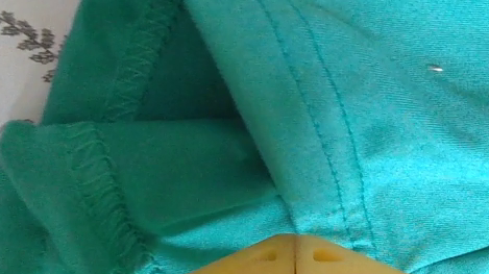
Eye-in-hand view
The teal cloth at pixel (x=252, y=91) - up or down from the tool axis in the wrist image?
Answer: Up
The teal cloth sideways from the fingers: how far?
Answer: 0.9 centimetres to the left
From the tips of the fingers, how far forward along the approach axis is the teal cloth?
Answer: 0.5 centimetres
